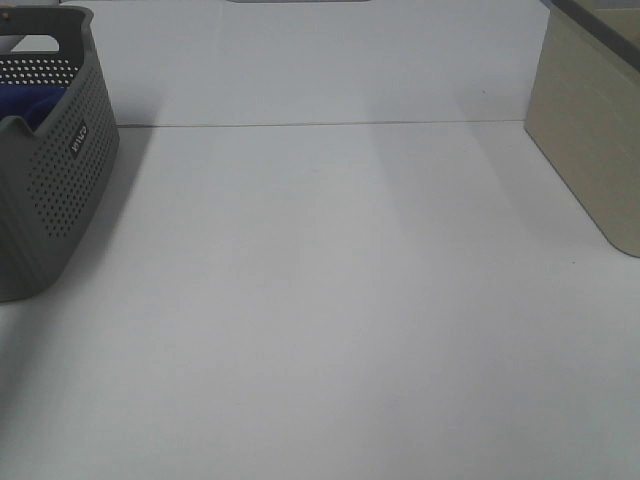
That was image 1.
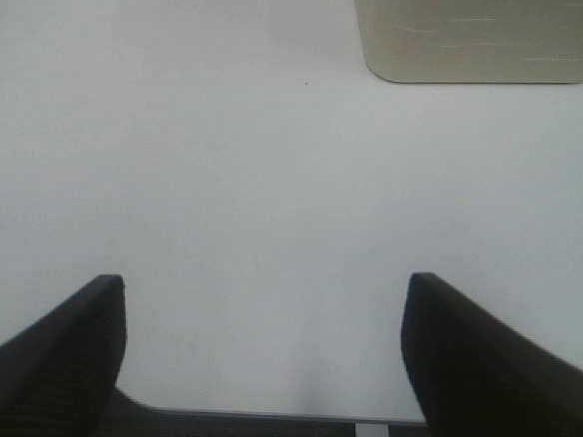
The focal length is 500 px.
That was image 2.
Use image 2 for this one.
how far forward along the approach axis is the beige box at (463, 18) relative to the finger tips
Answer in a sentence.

The fingertips would draw even with the beige box at (463, 18) after a forward move of 0.300 m.

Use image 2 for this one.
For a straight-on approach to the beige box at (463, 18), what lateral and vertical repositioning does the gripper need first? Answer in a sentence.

The end effector points straight at the beige box at (463, 18) after shifting 0.159 m right and 0.051 m up.

